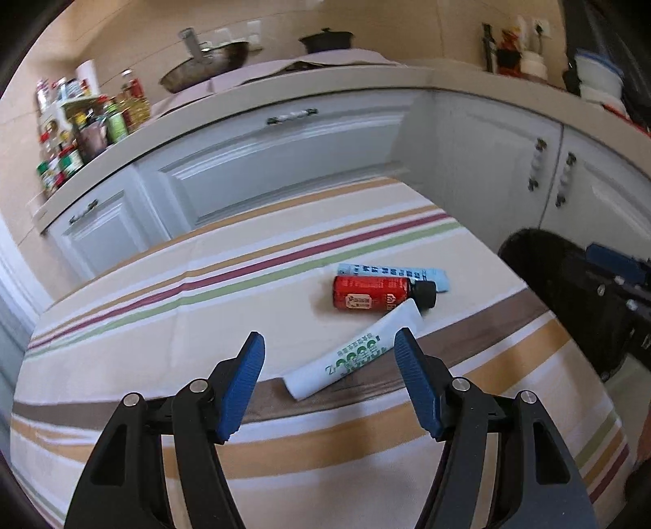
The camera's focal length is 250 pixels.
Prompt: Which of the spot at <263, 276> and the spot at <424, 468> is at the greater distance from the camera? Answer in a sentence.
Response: The spot at <263, 276> is the more distant one.

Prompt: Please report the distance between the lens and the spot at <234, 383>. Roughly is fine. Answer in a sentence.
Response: That's 8 cm.

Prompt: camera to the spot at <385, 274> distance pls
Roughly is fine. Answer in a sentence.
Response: The camera is 18 cm from the spot at <385, 274>.

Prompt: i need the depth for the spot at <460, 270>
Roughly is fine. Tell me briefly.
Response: Maybe 19 cm.

